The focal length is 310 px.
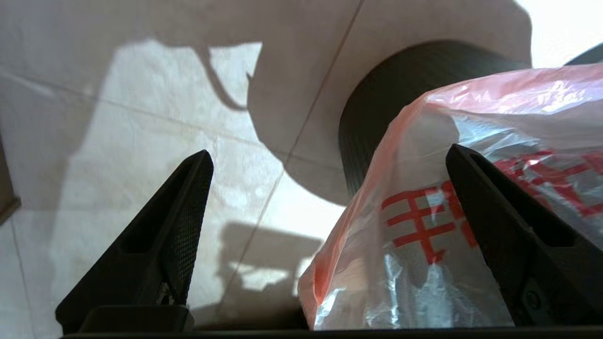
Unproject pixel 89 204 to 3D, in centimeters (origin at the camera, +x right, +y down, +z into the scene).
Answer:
(-28.5, 4.3, 41.8)

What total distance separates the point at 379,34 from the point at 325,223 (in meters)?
0.286

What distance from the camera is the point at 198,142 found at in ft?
1.265

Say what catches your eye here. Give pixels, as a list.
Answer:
- bin [377, 113]

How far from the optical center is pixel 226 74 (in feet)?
1.108

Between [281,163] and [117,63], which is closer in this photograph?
[117,63]

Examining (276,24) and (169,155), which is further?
(169,155)

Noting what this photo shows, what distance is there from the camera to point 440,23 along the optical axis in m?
0.330

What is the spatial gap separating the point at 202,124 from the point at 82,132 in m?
0.138

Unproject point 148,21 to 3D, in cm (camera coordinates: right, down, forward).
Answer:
(-14.9, -14.8, 30.5)

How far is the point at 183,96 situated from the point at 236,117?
0.062 meters

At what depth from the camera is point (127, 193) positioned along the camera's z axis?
41.9 cm

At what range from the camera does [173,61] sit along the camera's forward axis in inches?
12.72

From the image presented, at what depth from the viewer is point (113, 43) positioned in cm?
31.1

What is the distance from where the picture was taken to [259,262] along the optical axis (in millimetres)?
520

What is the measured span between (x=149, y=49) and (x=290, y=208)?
275 mm

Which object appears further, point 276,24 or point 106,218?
point 106,218

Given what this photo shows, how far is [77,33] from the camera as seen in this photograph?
0.303m
